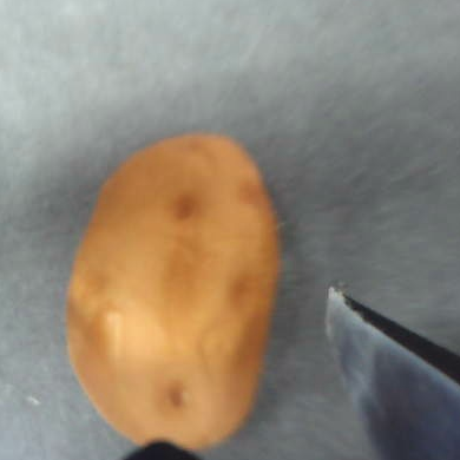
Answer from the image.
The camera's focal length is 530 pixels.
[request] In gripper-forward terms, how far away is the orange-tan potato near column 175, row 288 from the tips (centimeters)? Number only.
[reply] 1.0
